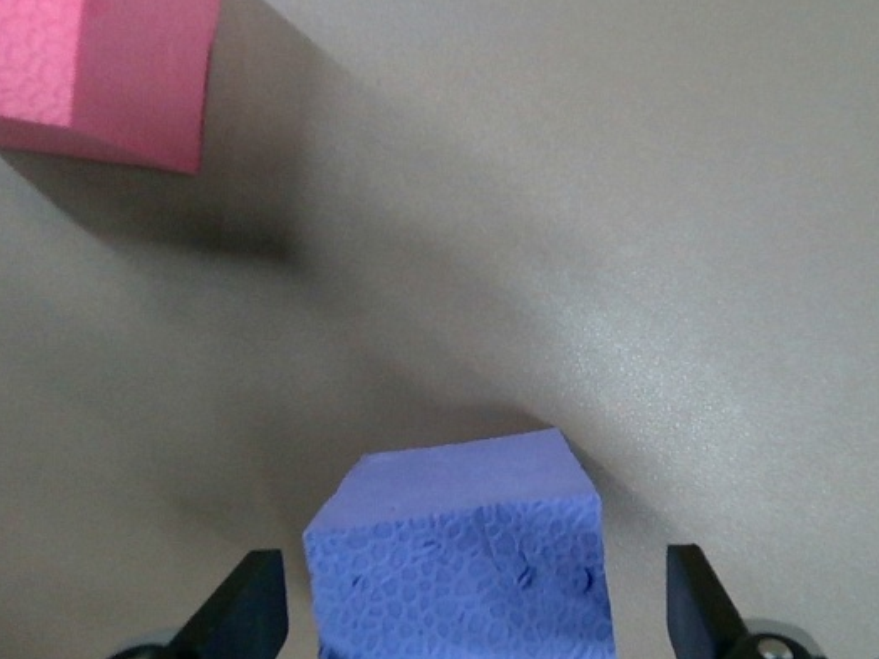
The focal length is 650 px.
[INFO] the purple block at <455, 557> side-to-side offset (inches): 0.1 to the left
